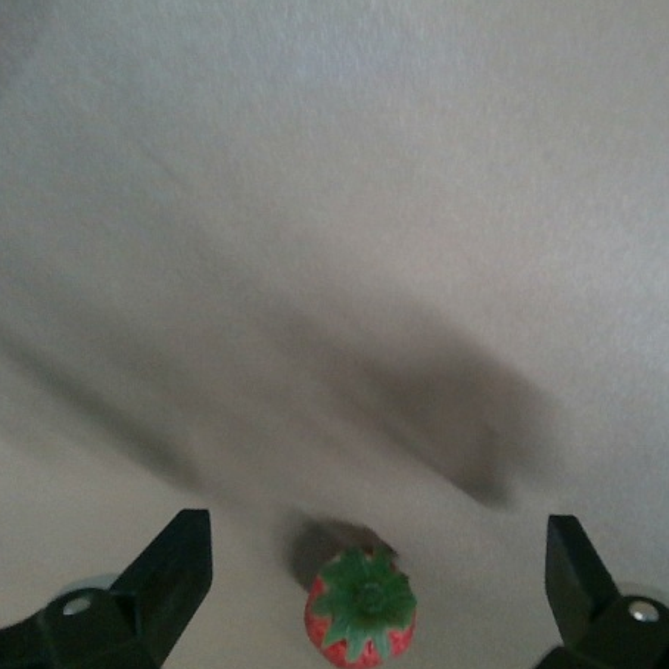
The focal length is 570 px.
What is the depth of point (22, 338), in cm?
16.5
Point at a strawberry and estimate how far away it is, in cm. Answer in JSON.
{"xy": [360, 615], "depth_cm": 16.1}
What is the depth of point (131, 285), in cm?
15.9
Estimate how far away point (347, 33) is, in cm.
14.0
